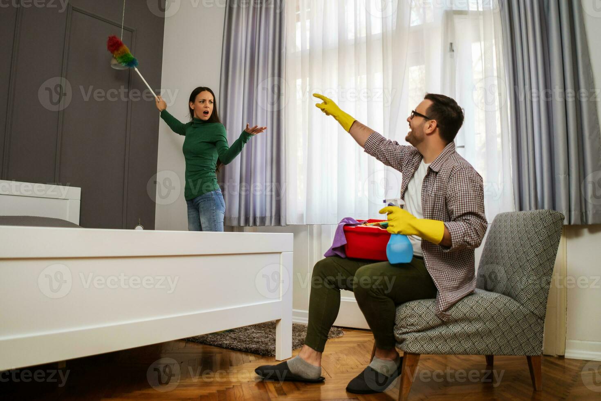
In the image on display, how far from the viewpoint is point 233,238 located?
63.6 inches

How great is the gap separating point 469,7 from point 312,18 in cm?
98

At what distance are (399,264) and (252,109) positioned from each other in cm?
187

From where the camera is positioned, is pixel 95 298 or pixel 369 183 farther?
pixel 369 183

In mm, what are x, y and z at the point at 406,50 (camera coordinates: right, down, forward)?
(581, -823, 2367)

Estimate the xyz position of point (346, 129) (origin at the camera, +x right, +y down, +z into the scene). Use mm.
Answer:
(190, -295, 1799)

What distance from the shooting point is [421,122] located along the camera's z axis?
1.52m

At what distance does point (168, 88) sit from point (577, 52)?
2.95 meters

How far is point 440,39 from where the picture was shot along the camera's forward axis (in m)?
2.31

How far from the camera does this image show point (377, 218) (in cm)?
241

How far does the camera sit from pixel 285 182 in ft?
9.02

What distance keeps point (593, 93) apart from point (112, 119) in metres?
3.12

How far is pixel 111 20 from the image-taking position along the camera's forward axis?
3.36m

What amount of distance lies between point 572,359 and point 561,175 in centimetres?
82

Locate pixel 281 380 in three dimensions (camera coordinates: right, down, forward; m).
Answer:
(-0.07, 0.64, 1.53)

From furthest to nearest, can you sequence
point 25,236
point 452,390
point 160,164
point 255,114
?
1. point 160,164
2. point 255,114
3. point 452,390
4. point 25,236

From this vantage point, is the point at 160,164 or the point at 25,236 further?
the point at 160,164

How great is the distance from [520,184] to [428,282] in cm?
93

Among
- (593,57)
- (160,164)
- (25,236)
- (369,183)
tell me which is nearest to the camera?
(25,236)

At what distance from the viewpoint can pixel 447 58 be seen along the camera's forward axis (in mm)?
2229

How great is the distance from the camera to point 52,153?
299 cm

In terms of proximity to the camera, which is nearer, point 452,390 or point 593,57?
point 452,390

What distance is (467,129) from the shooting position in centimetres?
218
